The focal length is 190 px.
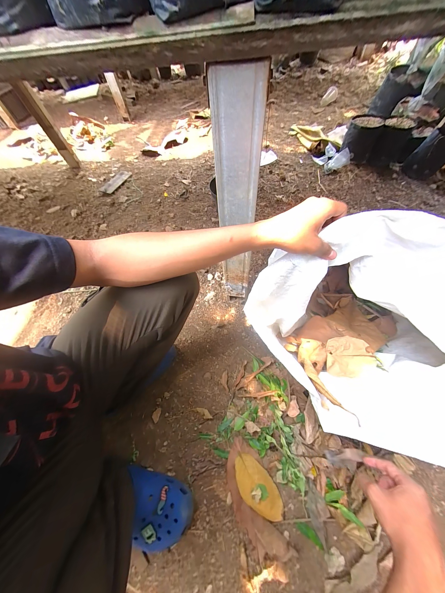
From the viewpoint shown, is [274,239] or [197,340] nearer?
[274,239]

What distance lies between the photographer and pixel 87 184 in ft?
3.94

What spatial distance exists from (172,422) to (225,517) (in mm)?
221

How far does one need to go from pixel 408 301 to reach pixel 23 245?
523 mm

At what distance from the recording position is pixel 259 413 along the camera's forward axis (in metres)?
0.50

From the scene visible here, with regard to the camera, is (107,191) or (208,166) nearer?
(107,191)

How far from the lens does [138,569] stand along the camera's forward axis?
37.2 cm

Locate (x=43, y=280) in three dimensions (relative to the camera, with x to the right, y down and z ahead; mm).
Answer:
(-197, -18, 206)

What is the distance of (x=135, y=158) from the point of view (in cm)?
139.8

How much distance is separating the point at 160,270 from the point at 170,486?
1.541 feet

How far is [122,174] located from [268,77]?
4.295 feet

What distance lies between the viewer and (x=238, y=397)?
0.52 meters

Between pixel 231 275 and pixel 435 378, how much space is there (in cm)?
46.7

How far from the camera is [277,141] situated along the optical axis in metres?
1.35

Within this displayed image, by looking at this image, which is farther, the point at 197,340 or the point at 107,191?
the point at 107,191

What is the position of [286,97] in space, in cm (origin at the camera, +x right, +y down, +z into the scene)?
(66.2, -203.9, 192.2)

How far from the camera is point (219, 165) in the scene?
303 mm

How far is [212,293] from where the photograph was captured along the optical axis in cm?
69.1

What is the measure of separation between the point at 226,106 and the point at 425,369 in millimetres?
559

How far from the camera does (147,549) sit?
0.36 meters

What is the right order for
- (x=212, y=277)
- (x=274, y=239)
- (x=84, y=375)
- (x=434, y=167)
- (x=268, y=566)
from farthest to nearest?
(x=434, y=167)
(x=212, y=277)
(x=268, y=566)
(x=84, y=375)
(x=274, y=239)

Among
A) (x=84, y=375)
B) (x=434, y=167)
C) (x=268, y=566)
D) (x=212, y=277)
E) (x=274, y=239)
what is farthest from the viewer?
(x=434, y=167)

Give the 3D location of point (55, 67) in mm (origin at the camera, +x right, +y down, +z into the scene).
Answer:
(-189, -260, 212)
